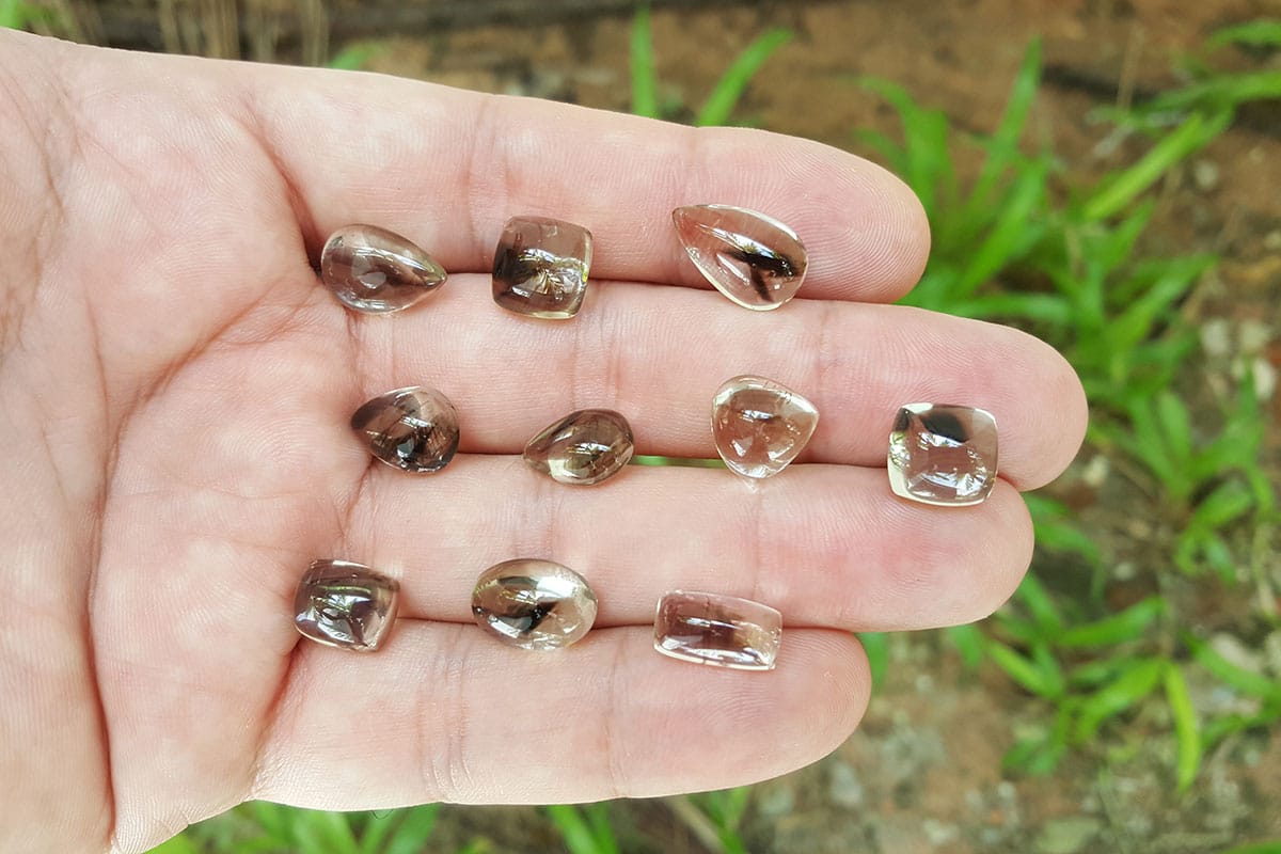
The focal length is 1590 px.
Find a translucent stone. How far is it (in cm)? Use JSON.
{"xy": [377, 269], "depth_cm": 17.5}
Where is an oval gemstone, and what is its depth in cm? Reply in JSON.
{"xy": [533, 603], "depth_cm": 16.6}
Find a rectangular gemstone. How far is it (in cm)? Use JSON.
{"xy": [717, 630], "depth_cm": 16.5}
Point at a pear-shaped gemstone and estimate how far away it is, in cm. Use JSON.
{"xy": [743, 254], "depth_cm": 17.4}
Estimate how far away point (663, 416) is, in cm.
17.9
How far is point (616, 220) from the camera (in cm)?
18.0
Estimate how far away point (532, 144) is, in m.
0.179
